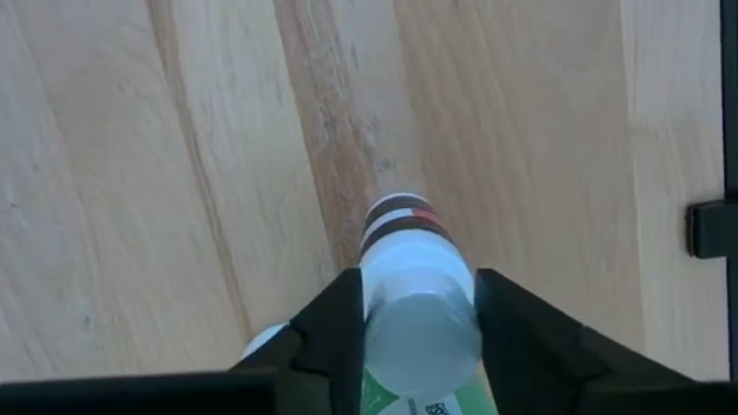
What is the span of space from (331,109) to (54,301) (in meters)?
0.14

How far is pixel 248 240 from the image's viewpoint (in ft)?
0.63

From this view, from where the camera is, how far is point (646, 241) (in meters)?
0.21

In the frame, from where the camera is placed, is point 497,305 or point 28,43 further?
point 28,43

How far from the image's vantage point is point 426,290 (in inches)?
3.69

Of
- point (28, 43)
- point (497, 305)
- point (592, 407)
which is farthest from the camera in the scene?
point (28, 43)

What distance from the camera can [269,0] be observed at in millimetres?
175

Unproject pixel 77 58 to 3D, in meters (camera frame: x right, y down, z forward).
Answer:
(-0.113, -0.058, 0.174)

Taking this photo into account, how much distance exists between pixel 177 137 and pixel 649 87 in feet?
0.67

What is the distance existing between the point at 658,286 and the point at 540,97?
0.365 ft

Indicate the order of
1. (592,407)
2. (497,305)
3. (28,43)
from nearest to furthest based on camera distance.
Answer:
(592,407)
(497,305)
(28,43)

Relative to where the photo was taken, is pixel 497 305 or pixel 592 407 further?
pixel 497 305

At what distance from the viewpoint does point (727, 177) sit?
20.4 cm

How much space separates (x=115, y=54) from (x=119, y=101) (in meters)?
0.02

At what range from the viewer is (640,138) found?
19.7cm

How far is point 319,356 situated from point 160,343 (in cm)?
16.3

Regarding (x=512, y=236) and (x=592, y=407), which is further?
(x=512, y=236)

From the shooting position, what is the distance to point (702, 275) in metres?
0.21

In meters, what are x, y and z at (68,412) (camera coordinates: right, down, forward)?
(-0.024, 0.017, 0.036)

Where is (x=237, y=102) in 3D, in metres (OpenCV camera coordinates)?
(-0.053, -0.042, 0.182)

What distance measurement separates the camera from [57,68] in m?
0.17

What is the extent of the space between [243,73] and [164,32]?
3.3 cm

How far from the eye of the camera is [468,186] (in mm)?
195
